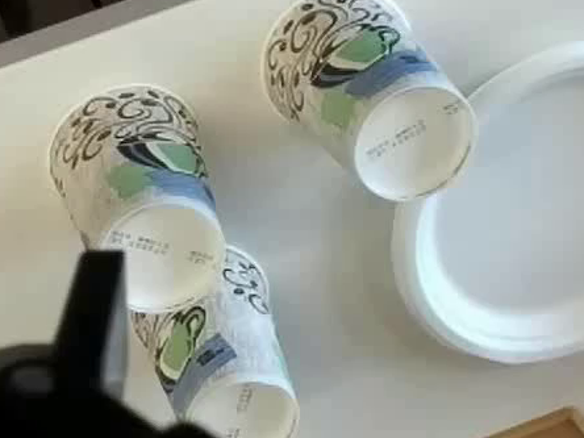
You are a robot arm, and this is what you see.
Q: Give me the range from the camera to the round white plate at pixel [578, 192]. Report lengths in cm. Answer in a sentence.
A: The camera sees the round white plate at pixel [578, 192] at a depth of 63 cm.
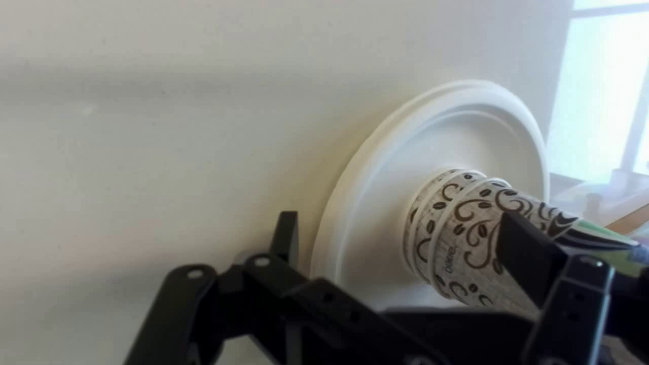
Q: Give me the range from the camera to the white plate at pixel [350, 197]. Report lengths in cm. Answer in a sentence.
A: The camera sees the white plate at pixel [350, 197] at a depth of 21 cm.
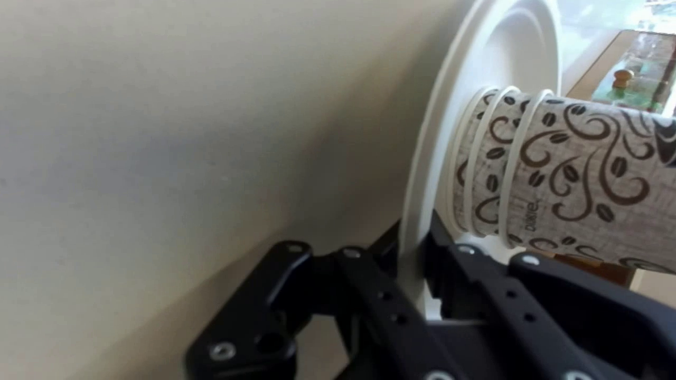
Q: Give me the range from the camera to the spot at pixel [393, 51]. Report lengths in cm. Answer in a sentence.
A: The camera sees the spot at pixel [393, 51] at a depth of 15 cm.
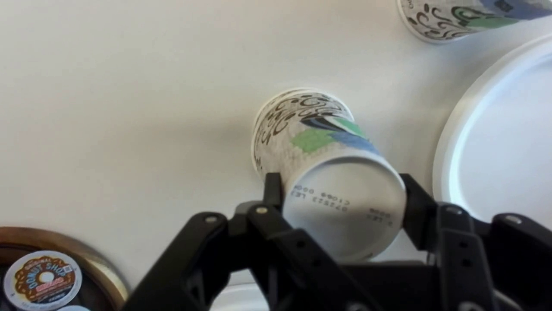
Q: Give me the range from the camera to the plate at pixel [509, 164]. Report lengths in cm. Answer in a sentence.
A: The camera sees the plate at pixel [509, 164] at a depth of 31 cm.
